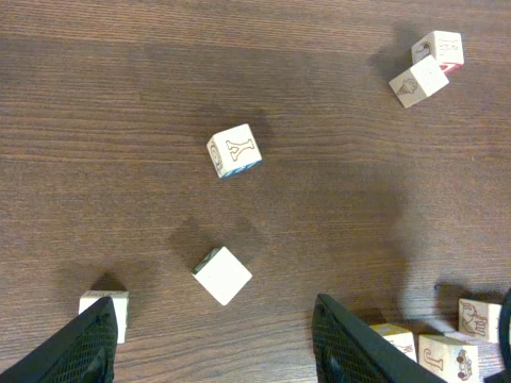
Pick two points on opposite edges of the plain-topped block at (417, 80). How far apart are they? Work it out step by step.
Physical size ~ 2.9 cm
Edges: (409, 68), (428, 96)
Size in pixels = sqrt((428 - 409)**2 + (96 - 68)**2) = 34 px
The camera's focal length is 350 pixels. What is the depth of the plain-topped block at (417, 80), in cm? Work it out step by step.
Distance = focal length * physical size / size in pixels = 350 * 2.9 / 34 = 29.9 cm
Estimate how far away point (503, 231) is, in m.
0.334
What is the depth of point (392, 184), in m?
0.319
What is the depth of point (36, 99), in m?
0.271
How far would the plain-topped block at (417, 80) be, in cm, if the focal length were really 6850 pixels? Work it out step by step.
Distance = focal length * physical size / size in pixels = 6850 * 2.9 / 34 = 584.3 cm
